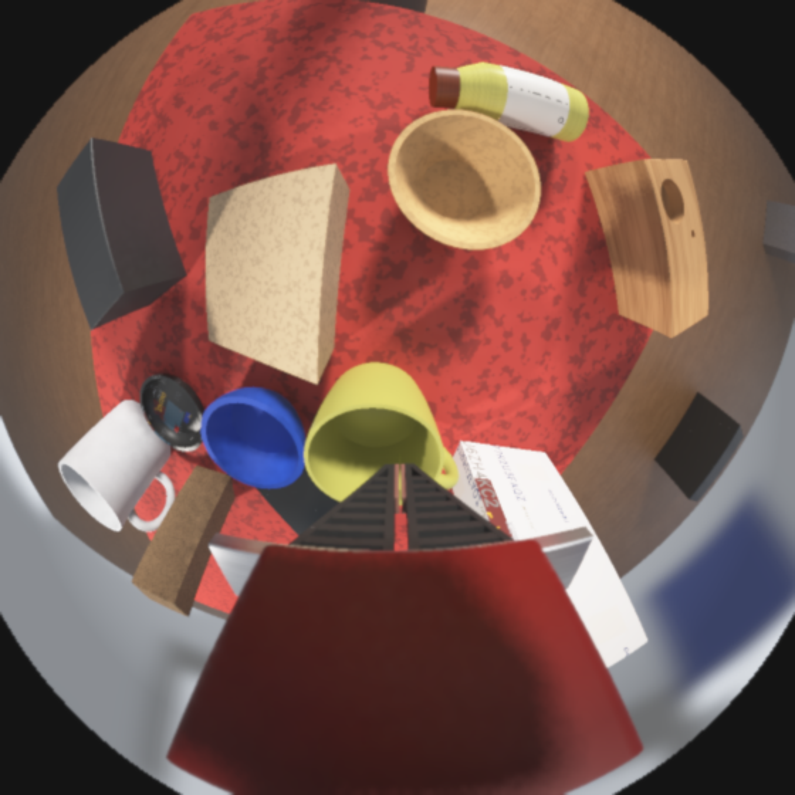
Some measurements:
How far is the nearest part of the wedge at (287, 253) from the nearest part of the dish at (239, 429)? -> 2.5 centimetres
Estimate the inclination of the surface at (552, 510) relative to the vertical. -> 0°
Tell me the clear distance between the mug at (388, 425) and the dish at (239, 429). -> 1.2 centimetres
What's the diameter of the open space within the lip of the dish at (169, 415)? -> 7.2 centimetres
